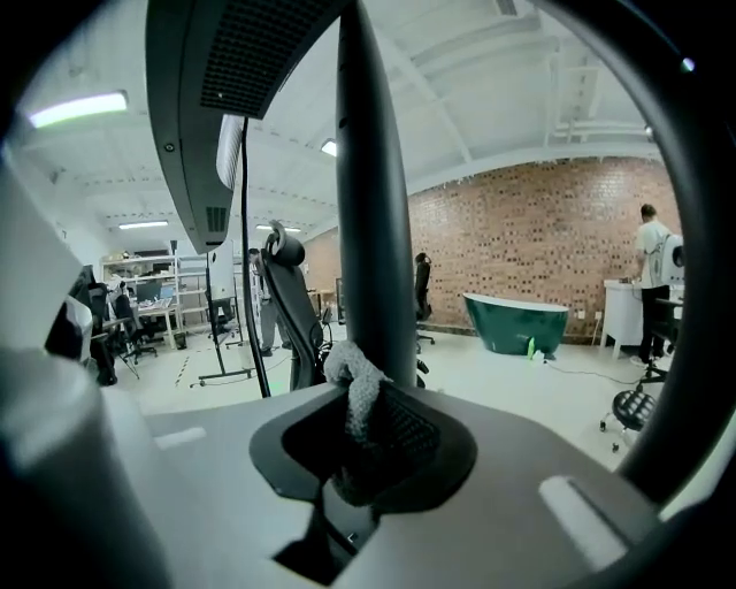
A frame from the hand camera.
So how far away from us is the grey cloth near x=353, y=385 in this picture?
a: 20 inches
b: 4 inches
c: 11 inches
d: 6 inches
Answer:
b
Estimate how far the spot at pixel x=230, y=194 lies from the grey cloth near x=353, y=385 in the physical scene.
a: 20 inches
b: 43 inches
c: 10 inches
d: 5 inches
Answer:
c
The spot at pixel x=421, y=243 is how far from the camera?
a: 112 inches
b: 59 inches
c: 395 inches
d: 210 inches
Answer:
a
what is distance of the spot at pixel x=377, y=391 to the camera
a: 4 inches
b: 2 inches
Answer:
a
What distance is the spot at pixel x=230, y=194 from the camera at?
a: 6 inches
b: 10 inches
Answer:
a
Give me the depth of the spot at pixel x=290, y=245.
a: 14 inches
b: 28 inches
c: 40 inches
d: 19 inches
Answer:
b
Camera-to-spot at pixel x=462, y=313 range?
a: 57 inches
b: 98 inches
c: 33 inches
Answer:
b
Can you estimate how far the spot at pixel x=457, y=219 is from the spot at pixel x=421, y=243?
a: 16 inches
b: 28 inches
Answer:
b
